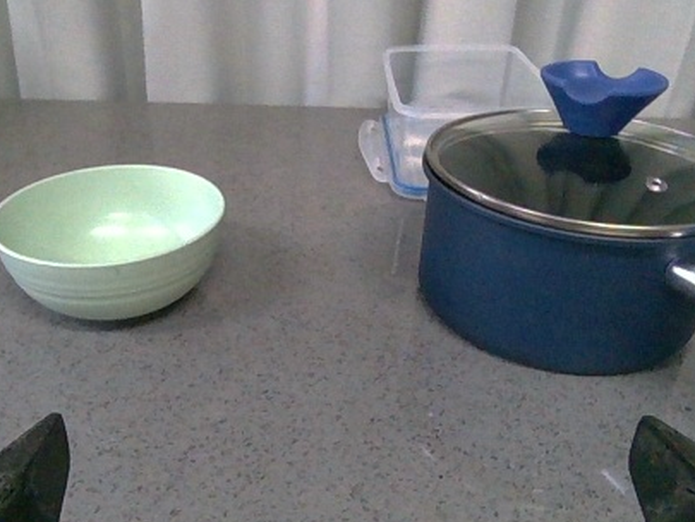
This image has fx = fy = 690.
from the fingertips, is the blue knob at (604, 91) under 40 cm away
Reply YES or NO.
YES
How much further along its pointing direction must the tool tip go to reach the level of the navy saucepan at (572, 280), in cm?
Approx. 20.4 cm
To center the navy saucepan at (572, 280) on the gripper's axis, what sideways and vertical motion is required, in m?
0.129 m right / 0.092 m down
